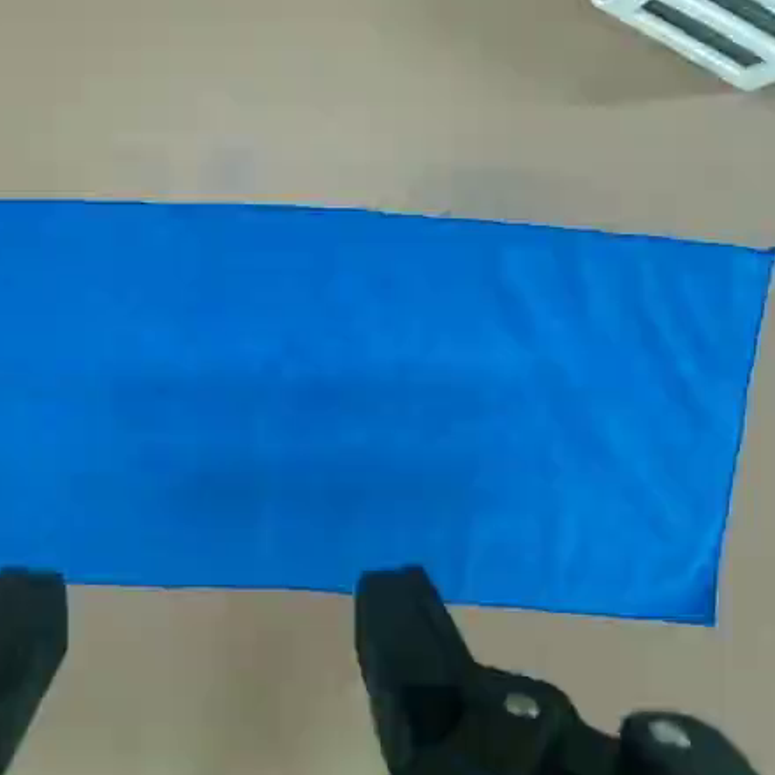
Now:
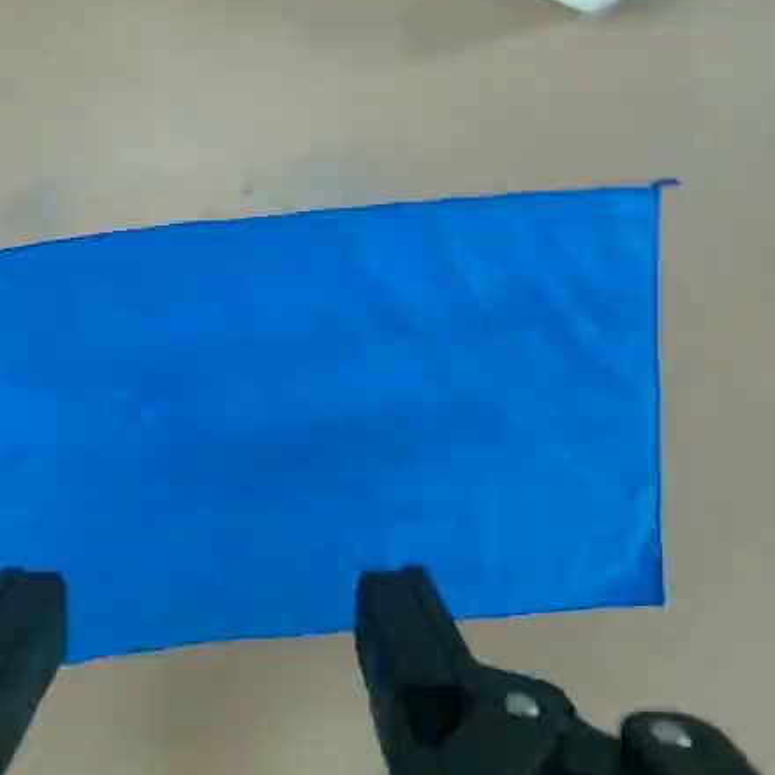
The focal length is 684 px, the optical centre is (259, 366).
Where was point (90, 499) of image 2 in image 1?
[220, 439]
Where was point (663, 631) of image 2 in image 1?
[703, 654]
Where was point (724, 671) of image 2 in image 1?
[753, 702]
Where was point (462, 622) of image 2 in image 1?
[525, 612]
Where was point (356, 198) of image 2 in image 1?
[509, 215]
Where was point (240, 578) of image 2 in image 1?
[336, 535]
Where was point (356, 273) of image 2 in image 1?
[496, 281]
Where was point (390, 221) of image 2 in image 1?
[535, 240]
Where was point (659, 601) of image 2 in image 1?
[710, 622]
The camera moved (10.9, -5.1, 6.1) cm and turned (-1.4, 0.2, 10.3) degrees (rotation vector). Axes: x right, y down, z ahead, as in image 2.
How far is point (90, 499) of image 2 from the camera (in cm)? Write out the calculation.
Match in image 1: (220, 439)
Lens distortion: small
Without the rotation = (220, 439) rotated by (1.4, -0.2, -10.3) degrees = (230, 428)
Shift in x = 230 − 90 = 140 px
Pixels from centre = 230 − 259 = -29 px
Depth = (focal length × move right − pixels from centre × move ahead) ÷ shift = (684 × 10.9 − (-29) × 6.1) ÷ 140 = (7455.6 − (-176.9)) ÷ 140 = 7632.5 ÷ 140 = 54.5 cm
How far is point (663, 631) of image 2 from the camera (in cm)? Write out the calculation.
Match in image 1: (703, 654)
Lens distortion: small
Without the rotation = (703, 654) rotated by (1.4, -0.2, -10.3) degrees = (738, 551)
Shift in y = 551 − 631 = -80 px
Pixels from centre = 551 − 366 = 185 px
Depth = (focal length × move down − pixels from centre × move ahead) ÷ shift = (684 × (-5.1) − 185 × 6.1) ÷ (-80) = (-3488.4 − 1128.5) ÷ (-80) = -4616.9 ÷ (-80) = 57.7 cm
